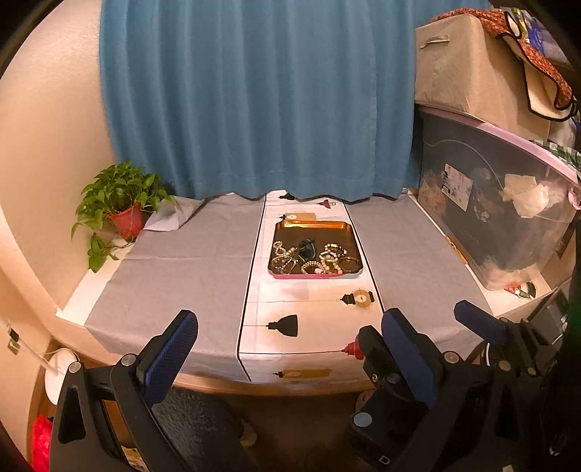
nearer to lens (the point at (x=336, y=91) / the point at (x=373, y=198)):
The point at (x=336, y=91).
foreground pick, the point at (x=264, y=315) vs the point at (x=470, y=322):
The point at (x=470, y=322).
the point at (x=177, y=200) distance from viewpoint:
30.5 inches.
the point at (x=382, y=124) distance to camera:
27.3 inches.
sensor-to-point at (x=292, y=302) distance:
20.1 inches.
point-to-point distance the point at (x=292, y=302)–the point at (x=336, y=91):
26.9 inches.
